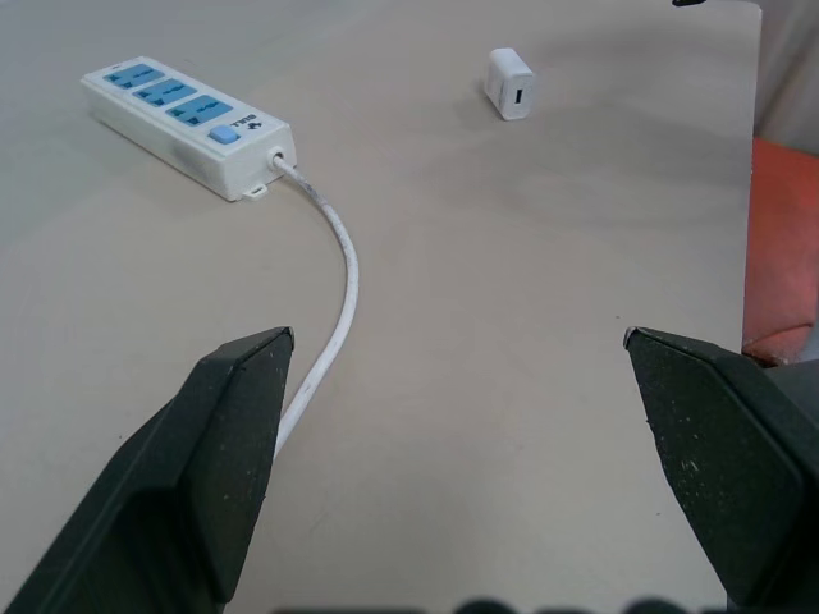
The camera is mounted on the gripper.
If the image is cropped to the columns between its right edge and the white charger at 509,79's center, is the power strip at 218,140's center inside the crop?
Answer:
no
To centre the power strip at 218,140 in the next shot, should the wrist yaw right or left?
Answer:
left
